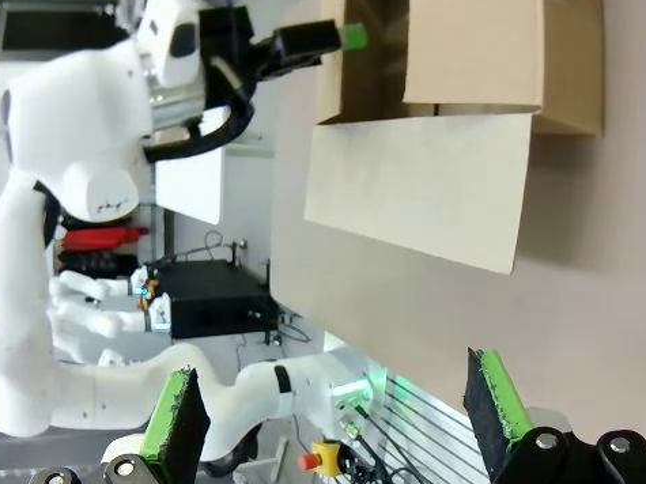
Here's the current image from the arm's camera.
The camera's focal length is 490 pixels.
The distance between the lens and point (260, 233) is 294 cm.
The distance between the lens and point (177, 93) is 40 cm.
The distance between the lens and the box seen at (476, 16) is 36 cm.
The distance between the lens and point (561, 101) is 36 cm.
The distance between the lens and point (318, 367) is 90 cm.
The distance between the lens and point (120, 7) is 360 cm.
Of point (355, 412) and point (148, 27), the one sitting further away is point (355, 412).
